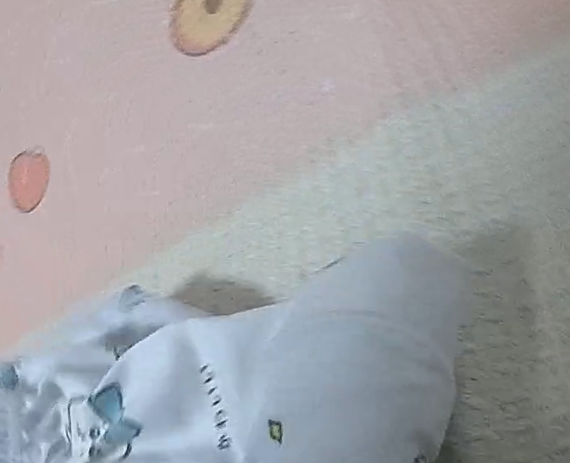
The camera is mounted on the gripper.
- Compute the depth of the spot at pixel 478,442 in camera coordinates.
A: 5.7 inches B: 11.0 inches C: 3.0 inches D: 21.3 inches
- A: 5.7 inches
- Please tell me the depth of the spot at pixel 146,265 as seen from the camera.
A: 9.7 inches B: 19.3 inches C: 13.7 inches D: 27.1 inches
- C: 13.7 inches
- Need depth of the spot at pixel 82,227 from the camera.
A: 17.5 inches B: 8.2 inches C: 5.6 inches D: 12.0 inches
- A: 17.5 inches
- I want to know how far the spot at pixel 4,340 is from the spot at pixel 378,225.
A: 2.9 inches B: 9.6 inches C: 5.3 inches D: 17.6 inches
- D: 17.6 inches
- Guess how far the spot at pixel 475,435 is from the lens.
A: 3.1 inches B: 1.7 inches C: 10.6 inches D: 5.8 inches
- D: 5.8 inches
